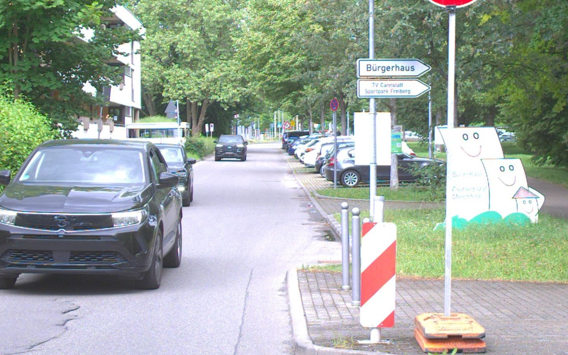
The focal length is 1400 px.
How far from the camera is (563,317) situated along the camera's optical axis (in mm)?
12712

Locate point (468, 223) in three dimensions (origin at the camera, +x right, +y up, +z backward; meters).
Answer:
(3.08, -0.76, -23.30)

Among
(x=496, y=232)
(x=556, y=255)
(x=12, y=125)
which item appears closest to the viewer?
(x=556, y=255)

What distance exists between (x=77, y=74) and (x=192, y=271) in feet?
60.3

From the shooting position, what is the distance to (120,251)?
47.7 ft

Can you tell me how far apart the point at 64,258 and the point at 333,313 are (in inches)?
137

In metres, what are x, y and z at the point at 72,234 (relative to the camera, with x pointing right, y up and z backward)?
(-2.23, -0.59, -14.69)

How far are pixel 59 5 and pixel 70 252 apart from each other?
1760 cm

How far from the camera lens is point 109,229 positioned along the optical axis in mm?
14742

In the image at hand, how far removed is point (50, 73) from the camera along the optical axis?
33.6 m

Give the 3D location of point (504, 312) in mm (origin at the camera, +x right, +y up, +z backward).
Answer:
(2051, -1252, -13030)

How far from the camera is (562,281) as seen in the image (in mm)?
16319

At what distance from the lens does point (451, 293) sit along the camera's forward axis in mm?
14631

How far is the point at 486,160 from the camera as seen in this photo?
919 inches

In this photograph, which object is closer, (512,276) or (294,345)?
(294,345)

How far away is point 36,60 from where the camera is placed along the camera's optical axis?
1307 inches

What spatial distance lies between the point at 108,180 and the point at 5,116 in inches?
371

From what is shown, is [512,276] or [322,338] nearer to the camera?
[322,338]

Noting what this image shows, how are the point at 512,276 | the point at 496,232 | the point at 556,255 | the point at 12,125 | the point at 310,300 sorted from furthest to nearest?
the point at 12,125 → the point at 496,232 → the point at 556,255 → the point at 512,276 → the point at 310,300

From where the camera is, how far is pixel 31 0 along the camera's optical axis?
30796mm

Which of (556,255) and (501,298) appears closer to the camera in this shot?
(501,298)

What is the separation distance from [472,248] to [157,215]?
6310 mm

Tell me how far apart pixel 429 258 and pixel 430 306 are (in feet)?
15.5
